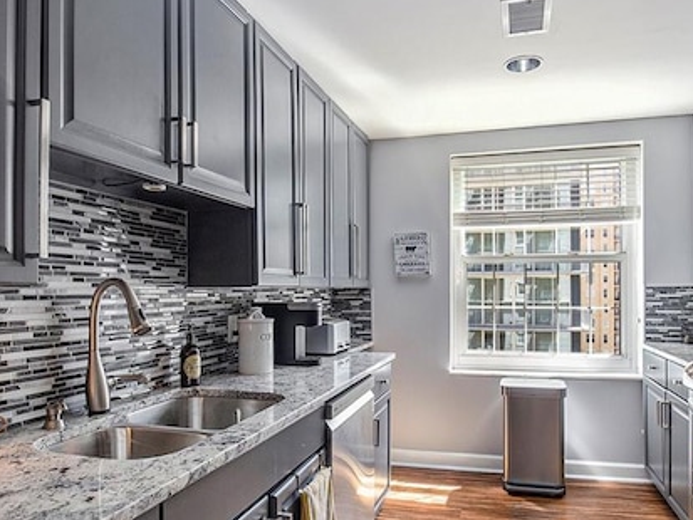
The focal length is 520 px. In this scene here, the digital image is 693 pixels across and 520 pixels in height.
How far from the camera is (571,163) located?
3.67 meters

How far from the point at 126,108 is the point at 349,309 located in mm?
2730

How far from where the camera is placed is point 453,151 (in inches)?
153

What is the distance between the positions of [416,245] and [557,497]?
196 cm

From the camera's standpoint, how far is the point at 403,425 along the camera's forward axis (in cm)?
390

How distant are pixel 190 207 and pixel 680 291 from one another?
3.17 m

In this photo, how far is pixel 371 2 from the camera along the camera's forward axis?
2.07 metres

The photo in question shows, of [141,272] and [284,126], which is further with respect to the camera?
[284,126]

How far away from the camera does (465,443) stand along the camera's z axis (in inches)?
147

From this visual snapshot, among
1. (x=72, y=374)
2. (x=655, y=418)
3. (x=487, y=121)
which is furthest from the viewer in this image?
(x=487, y=121)

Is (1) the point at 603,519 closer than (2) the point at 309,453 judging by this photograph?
No

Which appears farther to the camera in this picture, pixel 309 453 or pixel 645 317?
pixel 645 317

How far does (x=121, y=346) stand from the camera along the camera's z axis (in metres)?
1.90

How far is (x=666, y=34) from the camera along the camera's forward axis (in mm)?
2266

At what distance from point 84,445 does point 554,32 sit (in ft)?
7.87

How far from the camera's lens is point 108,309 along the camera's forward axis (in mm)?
1835

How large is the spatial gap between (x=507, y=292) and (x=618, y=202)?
1.02 m

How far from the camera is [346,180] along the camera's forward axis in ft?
11.3

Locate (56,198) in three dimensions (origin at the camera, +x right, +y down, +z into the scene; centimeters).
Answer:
(-87, -18, 166)

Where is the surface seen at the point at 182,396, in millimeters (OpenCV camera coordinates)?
(-612, 517, 1987)

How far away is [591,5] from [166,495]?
7.35 feet

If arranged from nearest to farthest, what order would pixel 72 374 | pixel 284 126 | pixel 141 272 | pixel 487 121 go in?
pixel 72 374 < pixel 141 272 < pixel 284 126 < pixel 487 121

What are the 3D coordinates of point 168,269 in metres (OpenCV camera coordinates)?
(-0.72, 0.04, 2.19)
